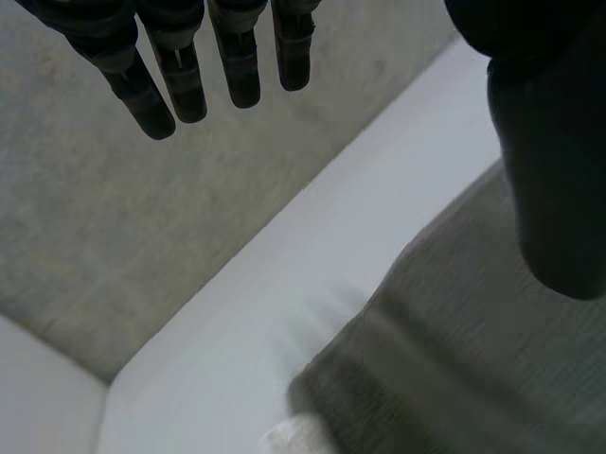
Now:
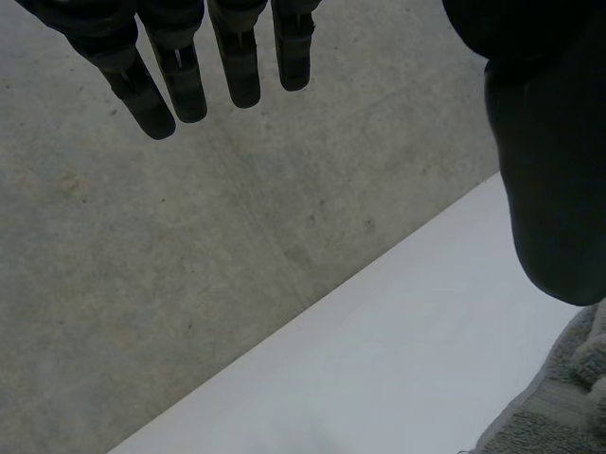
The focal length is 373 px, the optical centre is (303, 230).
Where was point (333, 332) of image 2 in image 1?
[358, 175]
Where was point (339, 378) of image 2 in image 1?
[372, 209]
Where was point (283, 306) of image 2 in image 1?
[302, 167]
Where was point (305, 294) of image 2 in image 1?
[322, 151]
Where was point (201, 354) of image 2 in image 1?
[231, 224]
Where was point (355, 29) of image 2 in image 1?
out of view
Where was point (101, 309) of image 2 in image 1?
[124, 196]
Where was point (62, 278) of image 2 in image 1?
[76, 171]
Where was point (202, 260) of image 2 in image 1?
[210, 131]
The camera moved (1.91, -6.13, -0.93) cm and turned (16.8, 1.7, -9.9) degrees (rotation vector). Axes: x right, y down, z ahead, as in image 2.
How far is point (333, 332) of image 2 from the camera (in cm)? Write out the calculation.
In image 1: (358, 175)
Lens distortion: small
With the camera's turn undone = (358, 175) rotated by (-16.8, -1.7, 9.9) degrees = (346, 294)
Parallax in y = 294 - 332 = -38 px
Pixels from centre = 294 - 230 = 64 px
Depth = (focal length * move down - pixels from centre * move ahead) / parallax = (373 * (-6.13) - 64 * (-0.93)) / (-38) = (-2286.49 - (-59.52)) / (-38) = -2226.97 / (-38) = 58.6 cm
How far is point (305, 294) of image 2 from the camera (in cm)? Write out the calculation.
In image 1: (322, 151)
Lens distortion: small
With the camera's turn undone = (322, 151) rotated by (-16.8, -1.7, 9.9) degrees = (314, 264)
Parallax in y = 264 - 294 = -30 px
Pixels from centre = 264 - 230 = 34 px
Depth = (focal length * move down - pixels from centre * move ahead) / parallax = (373 * (-6.13) - 34 * (-0.93)) / (-30) = (-2286.49 - (-31.62)) / (-30) = -2254.87 / (-30) = 75.2 cm
